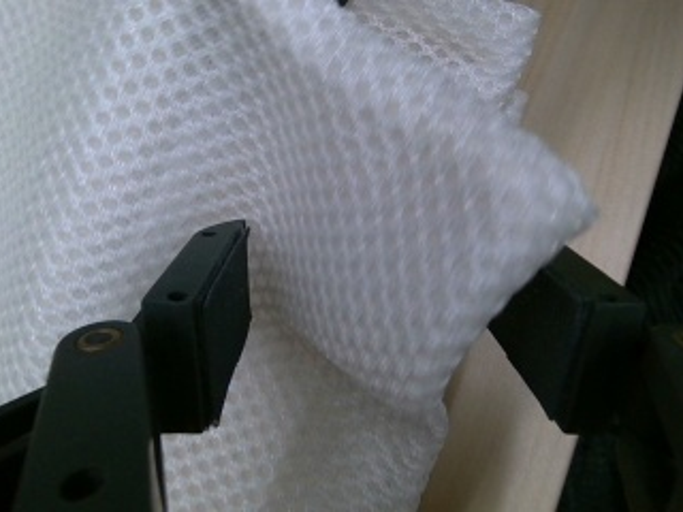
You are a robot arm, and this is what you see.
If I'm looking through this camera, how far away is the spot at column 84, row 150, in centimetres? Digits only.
10.3

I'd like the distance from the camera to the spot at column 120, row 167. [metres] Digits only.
0.102

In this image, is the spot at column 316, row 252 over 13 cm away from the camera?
no

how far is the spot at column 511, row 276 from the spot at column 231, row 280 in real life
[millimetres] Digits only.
49

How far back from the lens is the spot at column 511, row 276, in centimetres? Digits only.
7.0

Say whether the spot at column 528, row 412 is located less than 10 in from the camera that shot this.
yes

